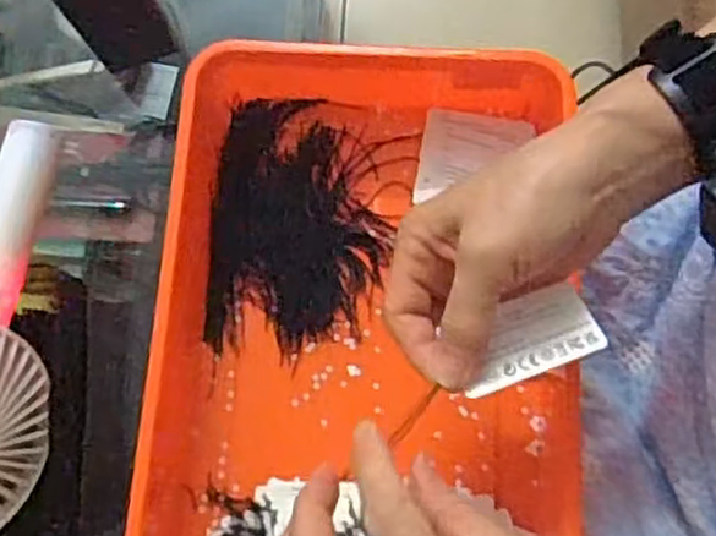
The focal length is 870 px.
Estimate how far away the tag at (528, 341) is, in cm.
37.0
